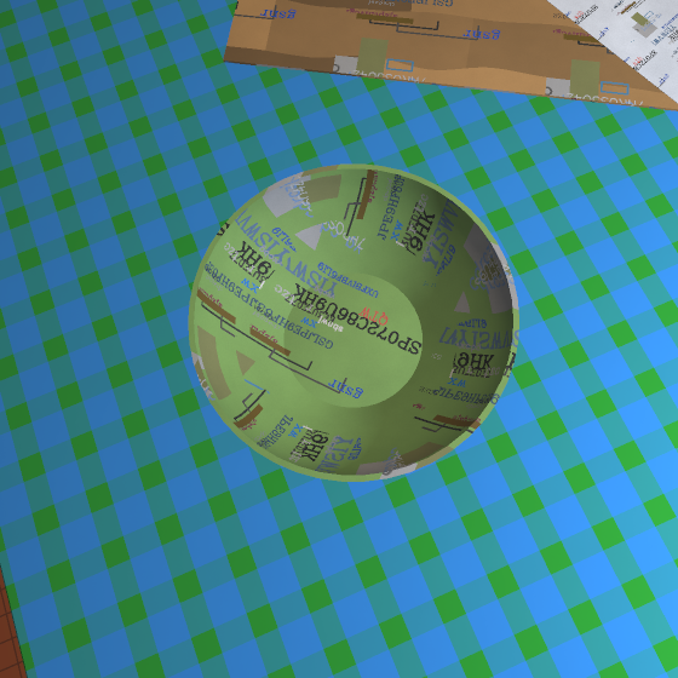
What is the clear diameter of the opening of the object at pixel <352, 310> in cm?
16.6
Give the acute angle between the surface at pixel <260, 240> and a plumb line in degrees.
31
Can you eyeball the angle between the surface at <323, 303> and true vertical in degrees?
90
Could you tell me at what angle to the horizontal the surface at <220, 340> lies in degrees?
60
